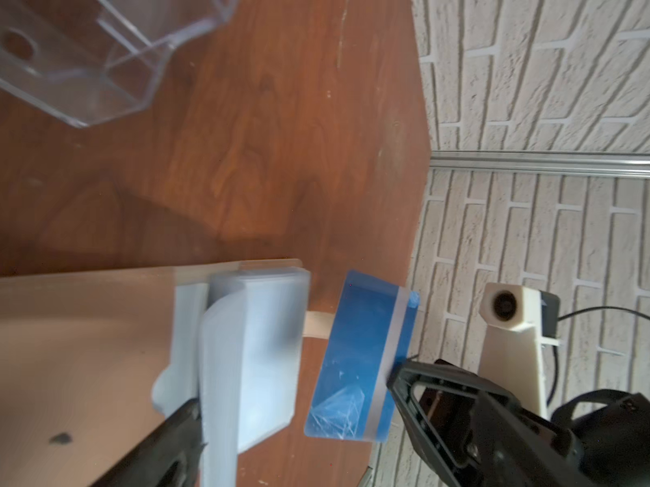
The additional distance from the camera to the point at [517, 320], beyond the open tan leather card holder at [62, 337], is 99 millimeters.
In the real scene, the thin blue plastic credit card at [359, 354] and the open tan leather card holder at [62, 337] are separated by 134 millimeters, point to point.
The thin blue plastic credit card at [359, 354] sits 165 millimeters from the camera.
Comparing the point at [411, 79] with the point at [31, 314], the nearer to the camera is the point at [31, 314].
